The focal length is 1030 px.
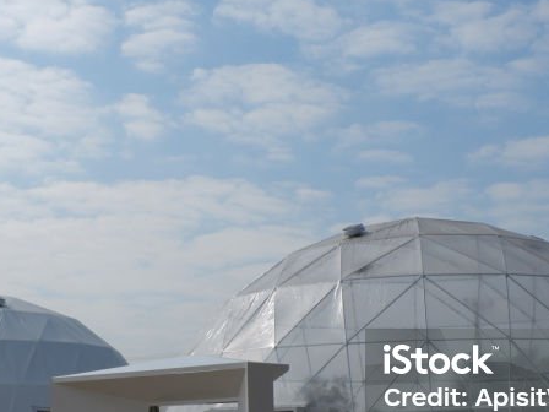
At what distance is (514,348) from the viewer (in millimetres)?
21191

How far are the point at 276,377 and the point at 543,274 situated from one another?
7.74 metres

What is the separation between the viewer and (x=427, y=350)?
21.2 meters

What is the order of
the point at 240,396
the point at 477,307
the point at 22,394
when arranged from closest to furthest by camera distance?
the point at 240,396, the point at 477,307, the point at 22,394

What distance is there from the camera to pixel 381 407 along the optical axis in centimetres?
2031

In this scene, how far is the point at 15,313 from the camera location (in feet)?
119

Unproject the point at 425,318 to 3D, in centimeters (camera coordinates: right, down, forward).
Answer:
(317, 236, 2172)

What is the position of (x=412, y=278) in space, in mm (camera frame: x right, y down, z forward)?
(3013, 1605, 22691)

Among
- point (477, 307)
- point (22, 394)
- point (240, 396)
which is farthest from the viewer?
point (22, 394)

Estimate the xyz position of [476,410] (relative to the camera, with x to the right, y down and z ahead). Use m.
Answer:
(3.92, 3.98, 20.13)

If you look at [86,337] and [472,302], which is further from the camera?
[86,337]

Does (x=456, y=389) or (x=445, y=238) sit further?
(x=445, y=238)

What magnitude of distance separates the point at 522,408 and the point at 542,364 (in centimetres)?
119

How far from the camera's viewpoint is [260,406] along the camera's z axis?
18.1 m

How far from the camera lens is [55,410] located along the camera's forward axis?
2059 cm

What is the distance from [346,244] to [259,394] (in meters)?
7.35

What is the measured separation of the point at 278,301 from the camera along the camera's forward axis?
23802mm

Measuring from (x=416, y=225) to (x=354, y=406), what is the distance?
6108 mm

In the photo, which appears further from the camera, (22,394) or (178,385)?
(22,394)

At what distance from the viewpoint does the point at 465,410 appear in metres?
20.1

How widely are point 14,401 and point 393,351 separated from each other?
1614 centimetres

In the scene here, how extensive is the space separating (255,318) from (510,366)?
6.07 metres

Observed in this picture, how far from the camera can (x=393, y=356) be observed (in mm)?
21126
